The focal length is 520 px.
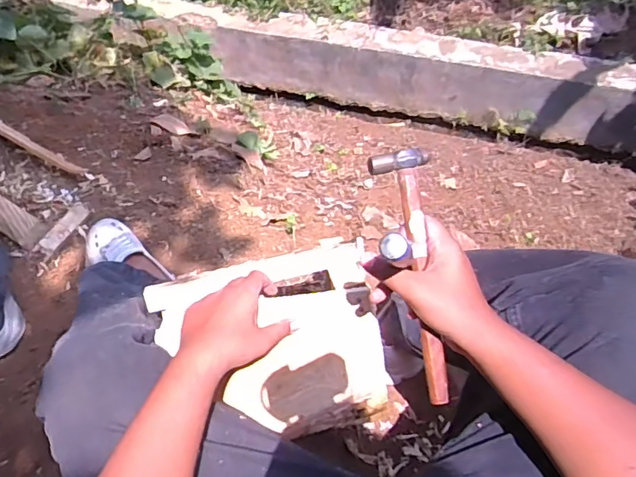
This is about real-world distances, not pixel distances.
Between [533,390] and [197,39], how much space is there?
225.4cm

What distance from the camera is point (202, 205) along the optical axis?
1241mm

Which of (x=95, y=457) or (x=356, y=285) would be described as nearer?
(x=95, y=457)

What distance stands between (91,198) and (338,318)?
76.9 cm

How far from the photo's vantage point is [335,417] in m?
0.654

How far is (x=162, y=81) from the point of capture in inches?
84.34

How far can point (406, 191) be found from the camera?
0.519 metres

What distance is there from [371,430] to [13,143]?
1071mm

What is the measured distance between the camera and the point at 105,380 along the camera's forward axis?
498 mm

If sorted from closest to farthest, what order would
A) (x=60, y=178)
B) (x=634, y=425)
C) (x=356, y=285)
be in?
(x=634, y=425) → (x=356, y=285) → (x=60, y=178)

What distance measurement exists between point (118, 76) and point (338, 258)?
152.2 centimetres

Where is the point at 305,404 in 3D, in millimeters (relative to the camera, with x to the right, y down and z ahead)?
(-16, 204, 640)

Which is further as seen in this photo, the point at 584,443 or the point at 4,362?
the point at 4,362

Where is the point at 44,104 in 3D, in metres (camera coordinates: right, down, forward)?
(-0.758, -0.371, 1.404)

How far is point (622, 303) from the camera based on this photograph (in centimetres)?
51.8

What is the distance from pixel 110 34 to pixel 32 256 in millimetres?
1265

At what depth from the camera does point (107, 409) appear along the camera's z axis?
1.597 feet

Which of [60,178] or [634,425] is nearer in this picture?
[634,425]

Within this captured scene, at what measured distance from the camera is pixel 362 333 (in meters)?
0.643

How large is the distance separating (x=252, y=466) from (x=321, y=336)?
0.173 m

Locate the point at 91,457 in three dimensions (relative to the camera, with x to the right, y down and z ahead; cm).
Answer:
(-21.1, 20.4, 47.6)

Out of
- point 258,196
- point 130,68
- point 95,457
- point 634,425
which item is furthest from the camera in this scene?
point 130,68

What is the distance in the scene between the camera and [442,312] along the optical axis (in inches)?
18.81
